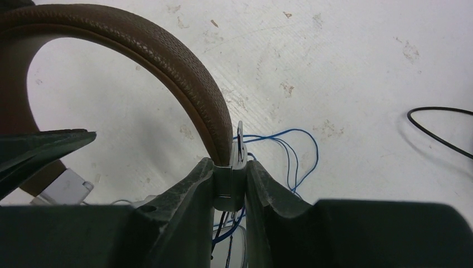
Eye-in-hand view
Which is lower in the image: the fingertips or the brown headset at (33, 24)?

The fingertips

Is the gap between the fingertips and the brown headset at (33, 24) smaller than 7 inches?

Yes

